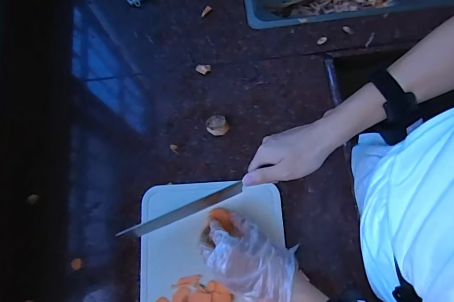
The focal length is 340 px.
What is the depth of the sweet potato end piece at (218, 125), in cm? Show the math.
Opposite edges: (205, 125), (228, 125)
True span: about 3.9 cm
Apparent span = 228 - 205 = 23 px
Distance from the camera = focal length * true span / apparent span = 340 * 3.9 / 23 = 57.7 cm
